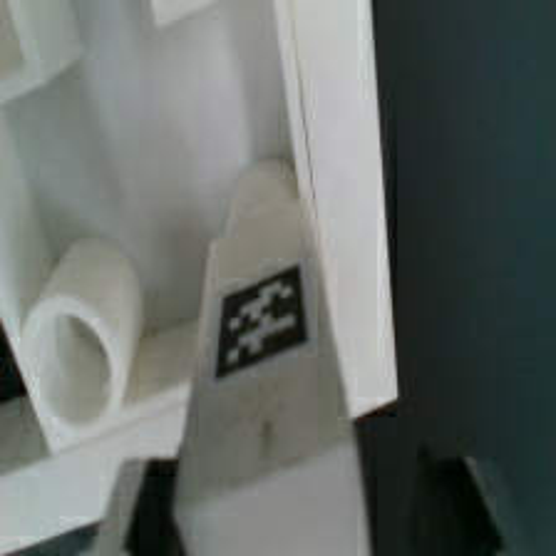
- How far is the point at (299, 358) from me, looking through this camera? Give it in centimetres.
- About 7.8 centimetres.
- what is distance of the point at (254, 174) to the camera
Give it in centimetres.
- About 13.7 centimetres.
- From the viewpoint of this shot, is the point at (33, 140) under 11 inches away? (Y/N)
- Y.
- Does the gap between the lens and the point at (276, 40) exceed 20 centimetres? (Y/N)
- N.
